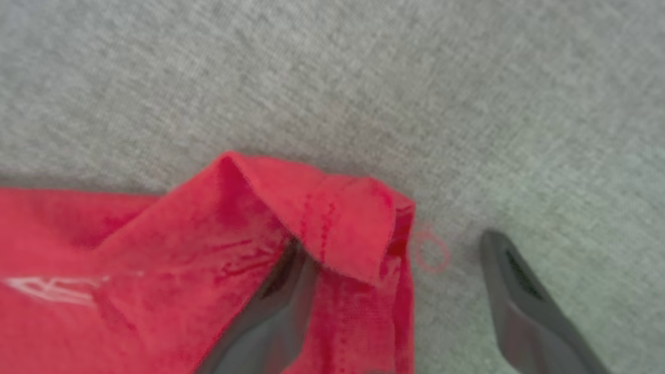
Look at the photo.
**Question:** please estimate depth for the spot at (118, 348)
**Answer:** About 9.8 centimeters.

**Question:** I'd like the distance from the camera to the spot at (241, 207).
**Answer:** About 9.2 centimeters.

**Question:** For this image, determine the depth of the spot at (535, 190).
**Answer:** About 8.7 centimeters.

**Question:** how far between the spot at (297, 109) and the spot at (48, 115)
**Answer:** About 5.0 centimeters.

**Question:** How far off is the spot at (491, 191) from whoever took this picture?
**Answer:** About 8.8 centimeters.

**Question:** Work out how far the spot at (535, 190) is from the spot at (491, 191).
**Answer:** About 1.0 centimeters.

